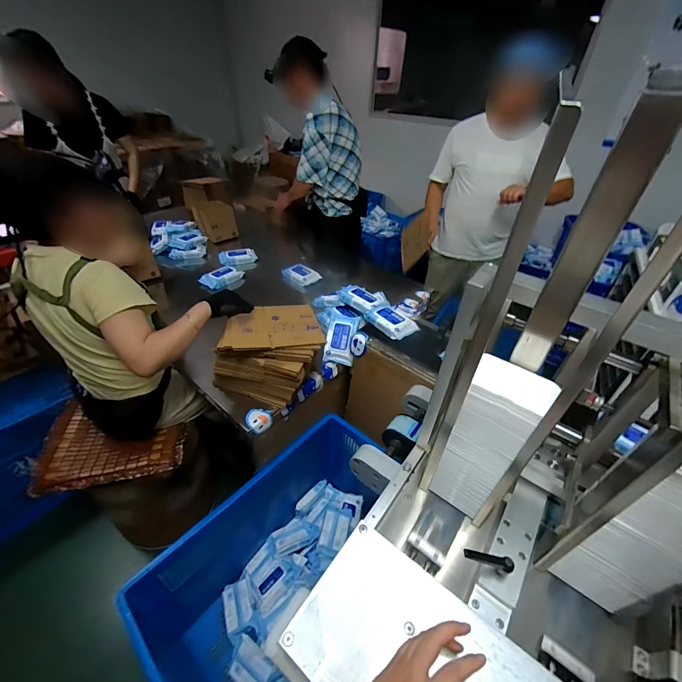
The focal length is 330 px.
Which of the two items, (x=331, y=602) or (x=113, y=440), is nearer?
(x=331, y=602)

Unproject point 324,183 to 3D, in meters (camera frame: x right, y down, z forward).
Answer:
(-0.083, -0.783, 1.631)

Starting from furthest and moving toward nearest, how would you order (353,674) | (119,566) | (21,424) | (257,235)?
1. (257,235)
2. (119,566)
3. (21,424)
4. (353,674)

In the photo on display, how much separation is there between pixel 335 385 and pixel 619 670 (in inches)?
34.28

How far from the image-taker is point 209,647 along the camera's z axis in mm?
1088

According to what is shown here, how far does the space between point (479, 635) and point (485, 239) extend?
1.530m

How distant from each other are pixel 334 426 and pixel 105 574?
1.102 m

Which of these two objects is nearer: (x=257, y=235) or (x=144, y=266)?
(x=144, y=266)

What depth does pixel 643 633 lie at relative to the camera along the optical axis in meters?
0.479

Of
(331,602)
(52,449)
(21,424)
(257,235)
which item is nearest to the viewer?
(331,602)

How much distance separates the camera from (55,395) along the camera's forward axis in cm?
124.6

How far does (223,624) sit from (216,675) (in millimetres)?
124

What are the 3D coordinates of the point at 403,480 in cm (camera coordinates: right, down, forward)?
(11.1, 24.6, 57.9)

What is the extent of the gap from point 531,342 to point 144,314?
892 mm

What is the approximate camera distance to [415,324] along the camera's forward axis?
43.90 inches

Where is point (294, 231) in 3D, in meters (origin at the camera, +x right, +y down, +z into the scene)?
(-0.261, -0.612, 1.841)

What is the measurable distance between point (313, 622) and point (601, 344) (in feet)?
1.512

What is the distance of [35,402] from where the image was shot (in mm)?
1221

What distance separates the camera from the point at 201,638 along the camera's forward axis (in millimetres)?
1107

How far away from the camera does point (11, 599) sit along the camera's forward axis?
121.1 centimetres

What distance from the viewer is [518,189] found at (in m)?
1.297

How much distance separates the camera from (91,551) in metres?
1.345
